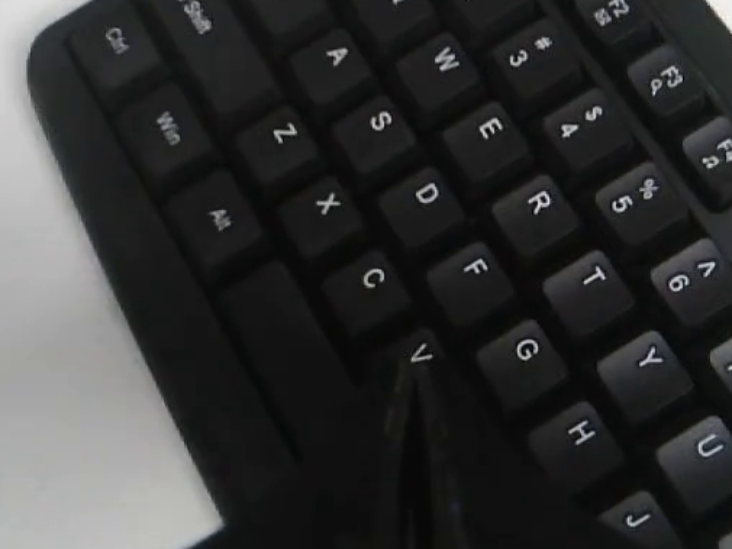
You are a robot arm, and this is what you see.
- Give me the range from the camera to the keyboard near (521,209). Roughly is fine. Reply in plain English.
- The distance between the lens and the keyboard near (521,209) is 14 cm.
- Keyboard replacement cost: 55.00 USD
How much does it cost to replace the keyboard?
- 55.00 USD
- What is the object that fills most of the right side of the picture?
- It is a black computer keyboard.
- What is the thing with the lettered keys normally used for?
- Typing on a computer.
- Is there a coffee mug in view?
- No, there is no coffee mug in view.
